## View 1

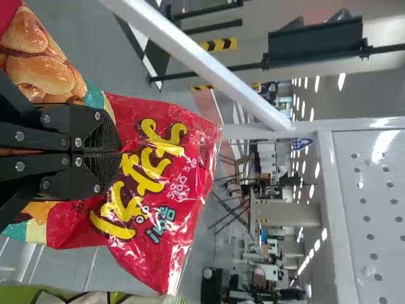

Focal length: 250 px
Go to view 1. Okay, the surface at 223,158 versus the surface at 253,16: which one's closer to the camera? the surface at 253,16
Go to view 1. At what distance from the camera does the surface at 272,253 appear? 18.6 ft
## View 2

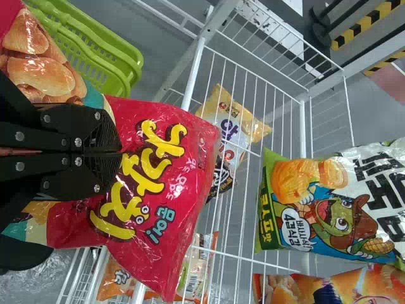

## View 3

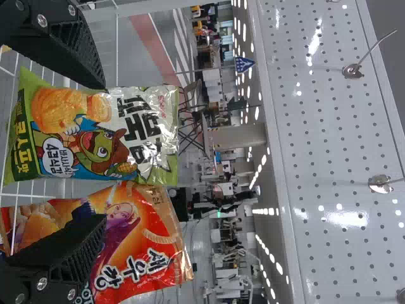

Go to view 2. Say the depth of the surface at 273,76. 7.0 ft
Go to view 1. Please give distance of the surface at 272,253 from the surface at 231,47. 15.5 ft
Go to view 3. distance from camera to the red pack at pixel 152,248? 1.1 ft
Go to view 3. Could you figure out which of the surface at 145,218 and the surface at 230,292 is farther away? the surface at 230,292
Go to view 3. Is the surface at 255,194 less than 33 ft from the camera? yes
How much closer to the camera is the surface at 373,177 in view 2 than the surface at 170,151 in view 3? 0.3 ft
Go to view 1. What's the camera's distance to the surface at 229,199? 16.1 ft
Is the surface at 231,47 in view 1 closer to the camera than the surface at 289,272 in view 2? no
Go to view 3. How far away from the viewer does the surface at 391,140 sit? 1.2 ft
